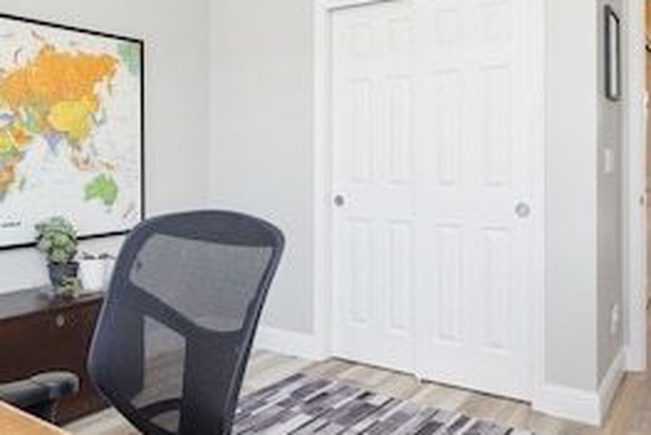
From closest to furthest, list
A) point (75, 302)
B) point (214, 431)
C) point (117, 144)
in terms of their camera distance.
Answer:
1. point (214, 431)
2. point (75, 302)
3. point (117, 144)

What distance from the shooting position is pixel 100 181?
3180 millimetres

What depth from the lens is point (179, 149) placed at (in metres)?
3.67

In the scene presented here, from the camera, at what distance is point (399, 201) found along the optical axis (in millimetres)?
3278

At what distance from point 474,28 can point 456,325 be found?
1.50 meters

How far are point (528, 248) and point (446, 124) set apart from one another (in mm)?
727

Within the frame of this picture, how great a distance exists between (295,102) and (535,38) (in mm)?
1397

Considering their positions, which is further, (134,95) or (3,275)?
(134,95)

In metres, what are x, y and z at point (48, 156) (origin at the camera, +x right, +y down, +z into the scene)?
(-1.36, -0.31, 2.93)

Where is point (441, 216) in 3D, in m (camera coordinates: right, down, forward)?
(0.60, -0.03, 3.14)

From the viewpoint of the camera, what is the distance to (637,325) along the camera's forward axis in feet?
11.0

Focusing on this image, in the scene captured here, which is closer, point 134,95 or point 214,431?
point 214,431

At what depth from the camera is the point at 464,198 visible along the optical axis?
305 cm

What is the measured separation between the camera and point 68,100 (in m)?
2.98

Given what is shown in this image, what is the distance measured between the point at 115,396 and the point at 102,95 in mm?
2158

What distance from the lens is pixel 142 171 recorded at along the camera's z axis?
3411 mm

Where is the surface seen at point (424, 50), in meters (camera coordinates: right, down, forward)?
(0.52, -0.89, 3.11)

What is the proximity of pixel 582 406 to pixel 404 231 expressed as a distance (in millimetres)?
1159

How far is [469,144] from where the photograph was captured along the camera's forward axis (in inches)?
118

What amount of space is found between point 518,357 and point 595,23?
5.17 feet

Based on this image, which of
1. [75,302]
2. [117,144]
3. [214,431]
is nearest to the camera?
[214,431]

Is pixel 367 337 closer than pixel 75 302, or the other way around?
pixel 75 302

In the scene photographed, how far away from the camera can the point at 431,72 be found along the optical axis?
3100 mm
